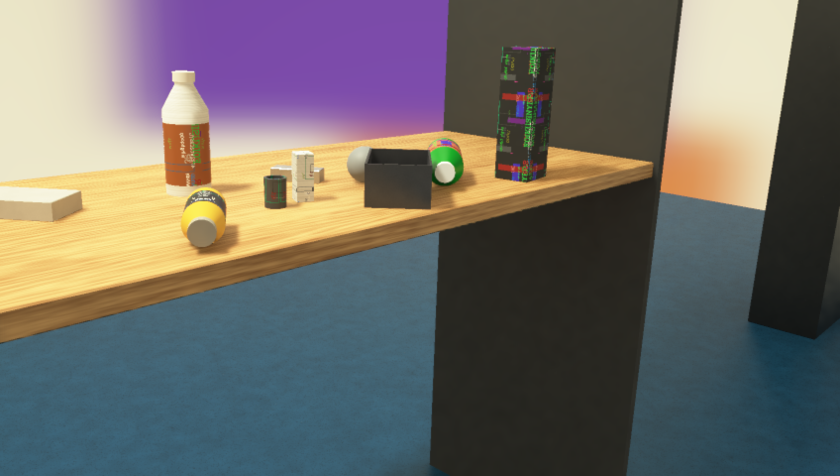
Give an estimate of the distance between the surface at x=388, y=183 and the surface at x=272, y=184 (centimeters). 15 cm.
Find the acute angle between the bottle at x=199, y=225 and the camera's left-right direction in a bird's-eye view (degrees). 77 deg.
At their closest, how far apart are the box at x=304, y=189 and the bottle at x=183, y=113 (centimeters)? 12 cm.
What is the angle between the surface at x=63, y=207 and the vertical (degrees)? 0 deg.
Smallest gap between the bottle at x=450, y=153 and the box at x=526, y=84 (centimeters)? 6 cm.
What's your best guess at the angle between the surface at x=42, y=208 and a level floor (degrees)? 90 deg.
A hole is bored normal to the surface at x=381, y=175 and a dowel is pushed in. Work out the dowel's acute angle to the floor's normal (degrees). 90 deg.
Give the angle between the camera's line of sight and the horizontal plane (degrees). 16 deg.
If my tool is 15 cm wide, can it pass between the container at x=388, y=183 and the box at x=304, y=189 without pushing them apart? Nope.
